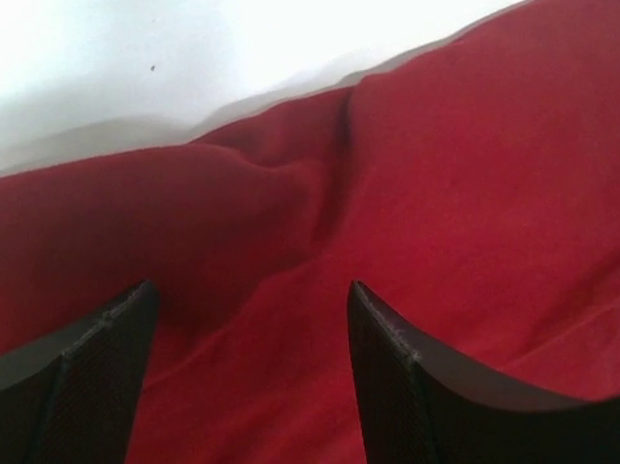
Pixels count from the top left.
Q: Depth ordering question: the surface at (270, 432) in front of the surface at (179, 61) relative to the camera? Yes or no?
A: No
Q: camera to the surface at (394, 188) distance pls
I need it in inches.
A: 6.8 inches
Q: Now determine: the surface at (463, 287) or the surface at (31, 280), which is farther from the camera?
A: The surface at (463, 287)
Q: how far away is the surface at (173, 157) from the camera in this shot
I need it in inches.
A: 5.4 inches
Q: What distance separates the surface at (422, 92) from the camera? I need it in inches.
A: 6.8 inches
